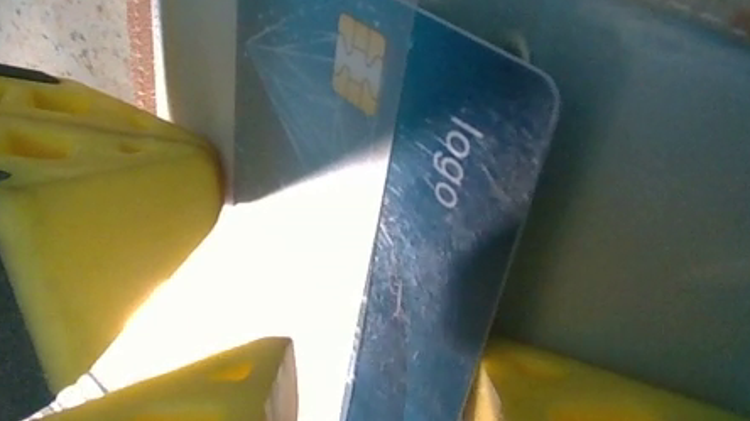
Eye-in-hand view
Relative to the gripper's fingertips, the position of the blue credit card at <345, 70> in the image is higher.
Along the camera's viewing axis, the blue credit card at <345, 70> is 0.093 m out.
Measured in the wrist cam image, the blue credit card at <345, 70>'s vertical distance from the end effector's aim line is 0.038 m up.
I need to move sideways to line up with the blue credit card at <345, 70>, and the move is 0.005 m left.
